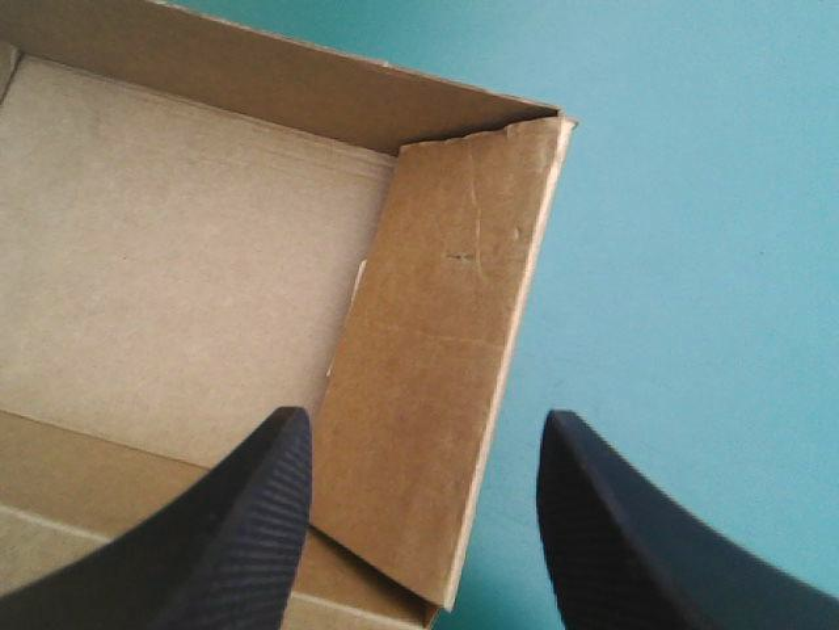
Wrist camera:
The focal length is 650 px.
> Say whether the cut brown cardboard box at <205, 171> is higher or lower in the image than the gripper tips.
higher
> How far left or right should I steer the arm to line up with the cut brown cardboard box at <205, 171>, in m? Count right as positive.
-0.110
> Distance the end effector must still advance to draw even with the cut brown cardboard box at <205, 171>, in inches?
8.8
